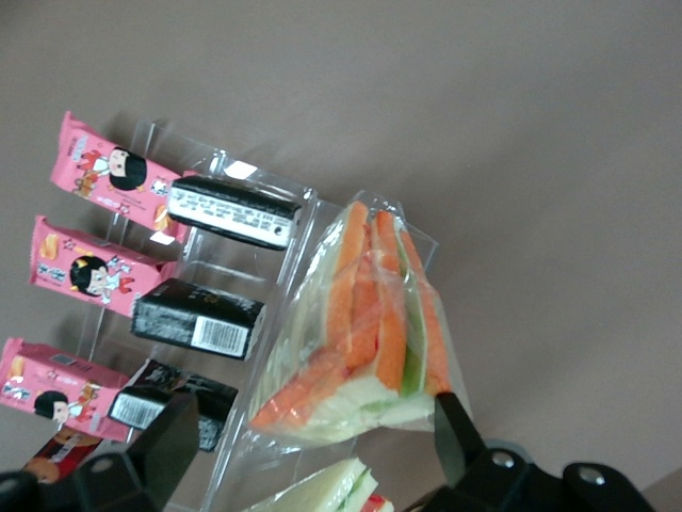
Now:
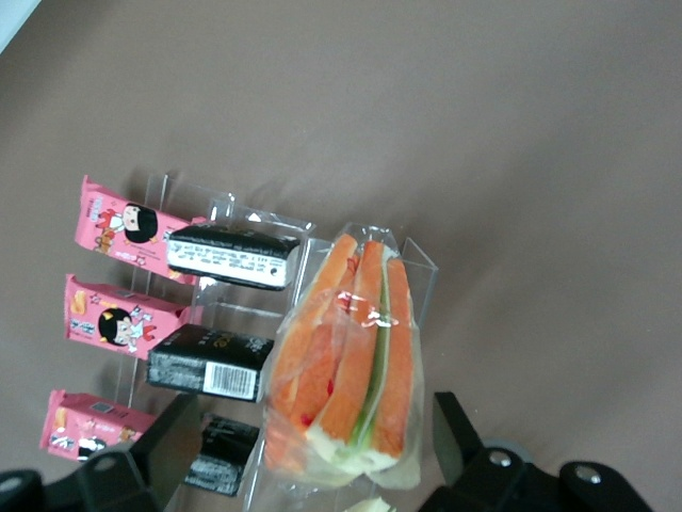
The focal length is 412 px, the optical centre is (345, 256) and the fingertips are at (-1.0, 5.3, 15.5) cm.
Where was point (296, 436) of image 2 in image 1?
[324, 389]
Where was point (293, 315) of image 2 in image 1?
[319, 272]
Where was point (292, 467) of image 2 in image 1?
[289, 423]
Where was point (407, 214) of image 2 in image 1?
[398, 192]
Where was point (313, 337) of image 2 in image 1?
[354, 294]
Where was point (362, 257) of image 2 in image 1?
[376, 225]
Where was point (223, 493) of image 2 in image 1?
[200, 448]
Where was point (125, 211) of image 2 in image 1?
[111, 155]
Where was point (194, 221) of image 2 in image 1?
[186, 173]
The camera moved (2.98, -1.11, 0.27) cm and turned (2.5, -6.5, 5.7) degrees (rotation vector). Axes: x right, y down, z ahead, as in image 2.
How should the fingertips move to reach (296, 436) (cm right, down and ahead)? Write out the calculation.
Match in image 1: (324, 389)
Lens distortion: small
Without the rotation = (324, 389) rotated by (-2.5, 6.5, -5.7) degrees = (385, 409)
Disparity in x = 385 - 296 = 89 px
Pixels from centre = 385 - 345 = 40 px
Depth = (focal length * move right - pixels from centre * move ahead) / disparity = (412 * 2.98 - 40 * 0.27) / 89 = (1227.76 - 10.8) / 89 = 1216.96 / 89 = 13.7 cm
Right of the camera = (x - centre x) * depth / focal length = (296 - 345) * 13.7 / 412 = -1.6 cm
Down from the camera = (y - centre y) * depth / focal length = (436 - 256) * 13.7 / 412 = 6.0 cm
From the fingertips = (right, down, depth) - fingertips = (-1.6, 6.0, 13.7) - (-1.0, 5.3, 15.5) = (-0.6, 0.7, -1.8) cm
Is that point where the fingertips would close? yes
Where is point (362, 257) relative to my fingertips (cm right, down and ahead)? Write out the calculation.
Match in image 1: (376, 225)
Lens distortion: small
Without the rotation = (376, 225) rotated by (-2.5, 6.5, -5.7) degrees = (421, 237)
Disparity in x = 421 - 362 = 59 px
Pixels from centre = 421 - 345 = 76 px
Depth = (focal length * move right - pixels from centre * move ahead) / disparity = (412 * 2.98 - 76 * 0.27) / 59 = (1227.76 - 20.52) / 59 = 1207.24 / 59 = 20.5 cm
Right of the camera = (x - centre x) * depth / focal length = (362 - 345) * 20.5 / 412 = 0.8 cm
Down from the camera = (y - centre y) * depth / focal length = (257 - 256) * 20.5 / 412 = 0.0 cm
From the fingertips = (right, down, depth) - fingertips = (0.8, 0.0, 20.5) - (-1.0, 5.3, 15.5) = (1.8, -5.3, 5.0) cm
Is that point where the fingertips would close? no
